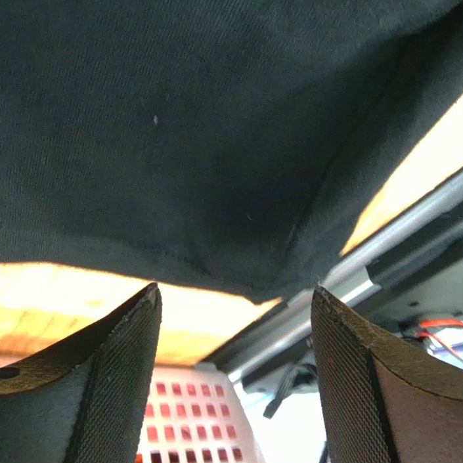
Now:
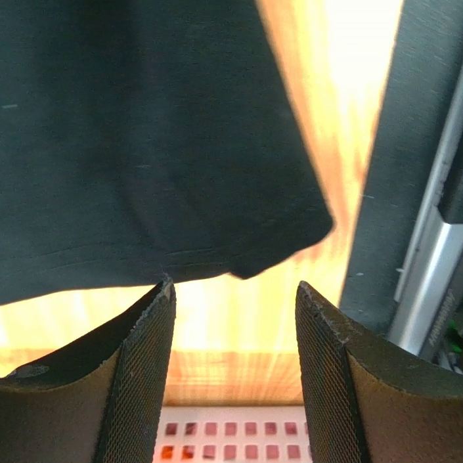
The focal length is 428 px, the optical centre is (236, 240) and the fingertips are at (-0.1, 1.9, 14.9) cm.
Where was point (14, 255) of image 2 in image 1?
[23, 224]
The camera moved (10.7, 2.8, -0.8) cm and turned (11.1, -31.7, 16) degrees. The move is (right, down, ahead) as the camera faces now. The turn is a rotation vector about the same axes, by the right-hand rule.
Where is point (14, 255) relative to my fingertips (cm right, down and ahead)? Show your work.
In image 1: (23, 224)
Lens distortion: small
Without the rotation = (23, 224) rotated by (-11.1, 31.7, -16) degrees = (286, 329)
Parallax in x = 286 - 14 = 272 px
Pixels from centre = 286 - 236 = 50 px
Depth = (focal length · move right - pixels from centre · move ahead) / parallax = (428 · 10.7 - 50 · (-0.8)) / 272 = (4579.6 - (-40)) / 272 = 4619.6 / 272 = 17.0 cm
Right of the camera = (x - centre x) · depth / focal length = (14 - 236) · 17.0 / 428 = -8.8 cm
Down from the camera = (y - centre y) · depth / focal length = (255 - 240) · 17.0 / 428 = 0.6 cm
Offset = (right, down, depth) - fingertips = (-8.8, 0.6, 17.0) - (-0.1, 1.9, 14.9) = (-8.7, -1.3, 2.1) cm
Between the fingers? no
